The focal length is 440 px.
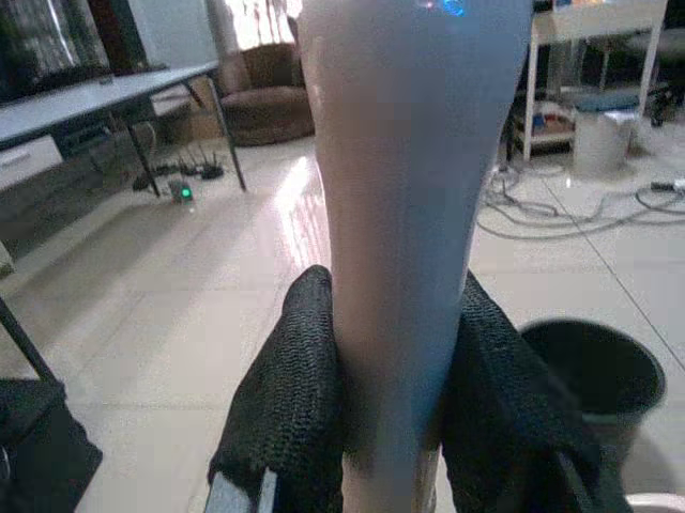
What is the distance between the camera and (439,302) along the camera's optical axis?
6.1 cm

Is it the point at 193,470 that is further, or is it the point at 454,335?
the point at 193,470

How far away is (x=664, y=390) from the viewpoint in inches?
27.48

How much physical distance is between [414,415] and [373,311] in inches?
0.88

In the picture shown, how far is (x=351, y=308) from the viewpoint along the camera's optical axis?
62mm

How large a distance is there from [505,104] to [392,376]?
0.170 feet

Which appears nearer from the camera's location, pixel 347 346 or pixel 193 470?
pixel 347 346

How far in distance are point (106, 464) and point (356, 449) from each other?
1118mm

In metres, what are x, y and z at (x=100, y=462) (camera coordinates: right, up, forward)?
(-0.558, -0.461, 0.976)

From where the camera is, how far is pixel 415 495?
8.4 centimetres

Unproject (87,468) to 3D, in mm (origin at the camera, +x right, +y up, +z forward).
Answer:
(-562, -455, 935)

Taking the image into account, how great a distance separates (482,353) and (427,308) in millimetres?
15

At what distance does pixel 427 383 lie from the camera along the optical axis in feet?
0.223

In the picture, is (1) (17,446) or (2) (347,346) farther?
(1) (17,446)

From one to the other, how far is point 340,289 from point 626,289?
137.2 centimetres

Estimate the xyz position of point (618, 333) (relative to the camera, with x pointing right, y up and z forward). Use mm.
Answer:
(482, -135, 773)

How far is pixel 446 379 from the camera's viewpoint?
0.072 m

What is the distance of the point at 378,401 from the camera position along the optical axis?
69 mm

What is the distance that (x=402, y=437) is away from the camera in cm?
7.3

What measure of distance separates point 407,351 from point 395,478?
0.032m

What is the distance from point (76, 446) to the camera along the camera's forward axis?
924 mm
